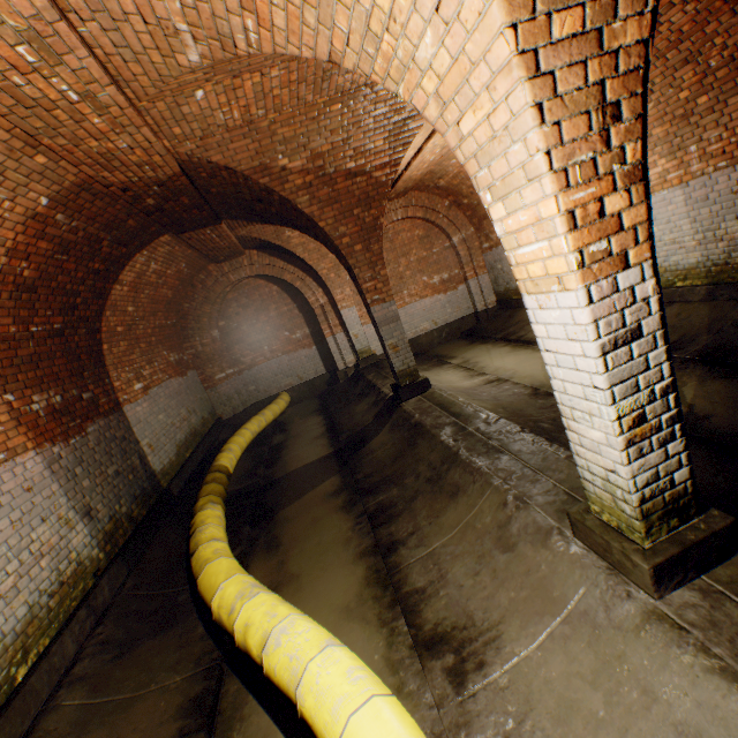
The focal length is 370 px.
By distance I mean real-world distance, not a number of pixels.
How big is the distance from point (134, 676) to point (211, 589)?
105 cm

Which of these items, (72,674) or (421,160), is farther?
(421,160)

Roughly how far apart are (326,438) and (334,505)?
2.78 metres

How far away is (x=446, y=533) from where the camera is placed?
3.60 meters

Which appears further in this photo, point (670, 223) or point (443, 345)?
point (443, 345)

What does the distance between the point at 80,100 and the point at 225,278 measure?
8047 mm

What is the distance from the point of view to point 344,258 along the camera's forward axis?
6.45 m

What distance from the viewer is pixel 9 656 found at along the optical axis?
307 cm

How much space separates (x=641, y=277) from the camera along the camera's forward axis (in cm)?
185

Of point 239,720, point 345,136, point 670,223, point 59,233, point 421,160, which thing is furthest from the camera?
point 421,160

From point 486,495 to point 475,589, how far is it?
89cm

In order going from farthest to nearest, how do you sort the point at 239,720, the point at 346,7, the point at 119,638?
1. the point at 119,638
2. the point at 239,720
3. the point at 346,7

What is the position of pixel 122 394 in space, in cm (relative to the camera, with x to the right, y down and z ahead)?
(-424, 45, 636)

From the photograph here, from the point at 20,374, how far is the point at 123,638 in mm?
3116

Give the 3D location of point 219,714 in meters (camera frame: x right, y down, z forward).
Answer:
(-1.18, 2.74, 2.93)

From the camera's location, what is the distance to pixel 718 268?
18.9 ft

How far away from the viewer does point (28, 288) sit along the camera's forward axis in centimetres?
430

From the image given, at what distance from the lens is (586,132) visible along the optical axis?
1629mm

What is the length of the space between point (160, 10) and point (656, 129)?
6798 millimetres

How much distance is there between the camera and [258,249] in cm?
1052

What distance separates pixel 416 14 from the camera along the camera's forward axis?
5.40 ft

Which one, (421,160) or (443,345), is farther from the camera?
(443,345)

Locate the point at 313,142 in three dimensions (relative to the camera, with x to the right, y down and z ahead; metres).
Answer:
(-0.74, -3.00, 4.89)
